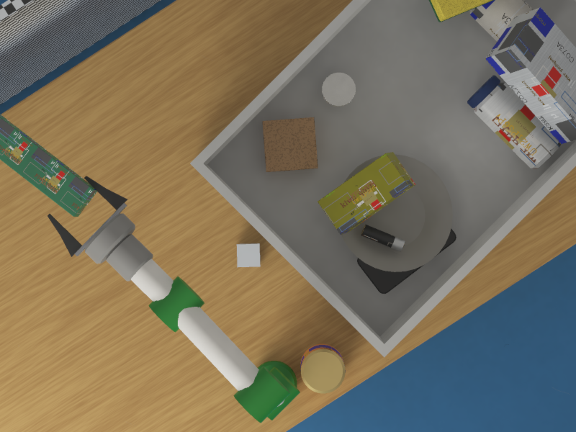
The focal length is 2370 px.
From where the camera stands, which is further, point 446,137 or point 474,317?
point 474,317

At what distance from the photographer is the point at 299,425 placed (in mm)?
4386

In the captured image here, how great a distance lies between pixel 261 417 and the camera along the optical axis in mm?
3248

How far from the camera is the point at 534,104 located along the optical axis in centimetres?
349.5

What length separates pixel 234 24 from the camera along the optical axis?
142.24 inches

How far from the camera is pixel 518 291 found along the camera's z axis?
4.38 meters

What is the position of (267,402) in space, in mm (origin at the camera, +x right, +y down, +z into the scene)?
(-28, 256, 3242)

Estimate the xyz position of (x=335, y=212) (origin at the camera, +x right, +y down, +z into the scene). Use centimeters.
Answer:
(6.9, -0.6, 347.9)

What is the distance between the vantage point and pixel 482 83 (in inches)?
142.16

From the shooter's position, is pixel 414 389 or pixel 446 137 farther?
pixel 414 389

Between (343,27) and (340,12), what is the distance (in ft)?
0.55

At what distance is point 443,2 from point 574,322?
3.523 feet

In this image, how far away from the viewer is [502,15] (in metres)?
3.54

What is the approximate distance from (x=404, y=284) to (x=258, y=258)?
227mm

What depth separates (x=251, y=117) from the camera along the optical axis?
3.51 m

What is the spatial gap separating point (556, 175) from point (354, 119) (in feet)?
1.13
